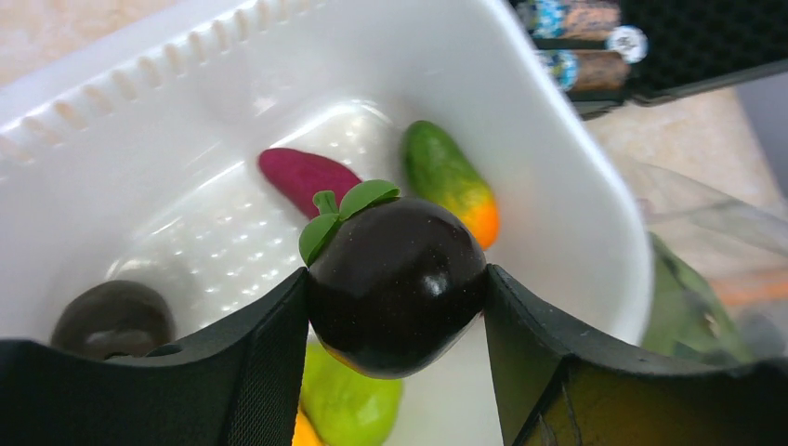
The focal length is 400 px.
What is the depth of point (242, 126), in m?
0.275
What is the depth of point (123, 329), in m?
0.227
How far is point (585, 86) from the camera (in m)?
0.381
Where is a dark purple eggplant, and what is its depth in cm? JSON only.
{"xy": [392, 255], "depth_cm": 11.8}
